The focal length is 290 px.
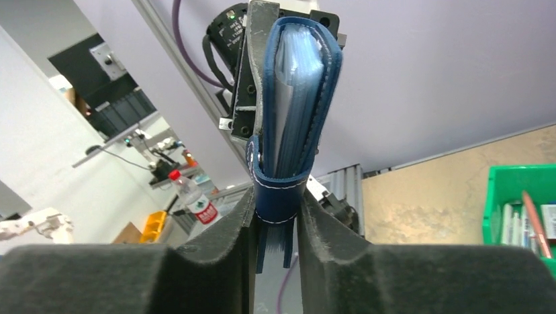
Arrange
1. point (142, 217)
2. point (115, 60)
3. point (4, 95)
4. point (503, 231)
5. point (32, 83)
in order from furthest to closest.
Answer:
point (142, 217)
point (32, 83)
point (4, 95)
point (115, 60)
point (503, 231)

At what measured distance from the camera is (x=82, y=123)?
2730 mm

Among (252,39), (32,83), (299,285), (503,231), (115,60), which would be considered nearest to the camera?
(252,39)

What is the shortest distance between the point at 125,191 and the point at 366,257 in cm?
329.0

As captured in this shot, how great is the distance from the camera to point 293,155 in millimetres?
99

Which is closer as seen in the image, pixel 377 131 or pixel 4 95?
pixel 377 131

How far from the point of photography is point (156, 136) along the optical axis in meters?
1.247

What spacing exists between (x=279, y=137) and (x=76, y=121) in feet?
10.514

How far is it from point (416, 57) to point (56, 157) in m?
2.831

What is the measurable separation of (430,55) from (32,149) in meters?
2.834

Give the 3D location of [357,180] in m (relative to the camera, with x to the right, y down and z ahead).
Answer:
(0.216, 0.065, 0.789)

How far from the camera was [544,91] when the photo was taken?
2.084ft

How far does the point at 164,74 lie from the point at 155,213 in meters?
2.492

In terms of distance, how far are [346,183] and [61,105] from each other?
283.8 cm

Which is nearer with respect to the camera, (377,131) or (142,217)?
(377,131)

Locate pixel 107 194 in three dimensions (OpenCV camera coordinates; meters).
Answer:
(-1.612, 0.359, 2.747)

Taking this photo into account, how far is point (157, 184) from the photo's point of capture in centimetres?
170.7

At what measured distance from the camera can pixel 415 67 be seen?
2.176 ft

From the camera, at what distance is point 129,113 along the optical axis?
3190mm

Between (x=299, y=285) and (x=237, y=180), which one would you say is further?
(x=237, y=180)

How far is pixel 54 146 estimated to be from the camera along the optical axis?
245.6cm

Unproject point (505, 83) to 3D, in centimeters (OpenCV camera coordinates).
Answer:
(51.2, -16.5, 64.3)

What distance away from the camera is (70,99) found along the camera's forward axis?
2.720 metres
